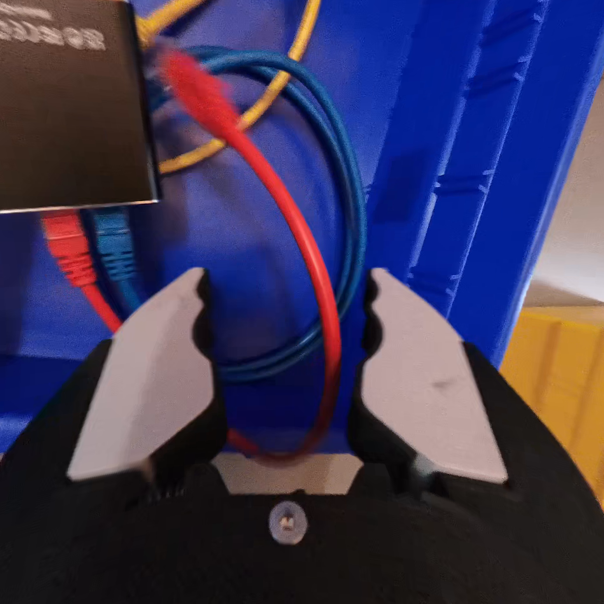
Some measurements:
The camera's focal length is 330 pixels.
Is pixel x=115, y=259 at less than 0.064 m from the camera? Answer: No
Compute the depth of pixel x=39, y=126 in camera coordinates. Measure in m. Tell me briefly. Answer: Measured from the camera, pixel x=39, y=126 is 0.090 m away.
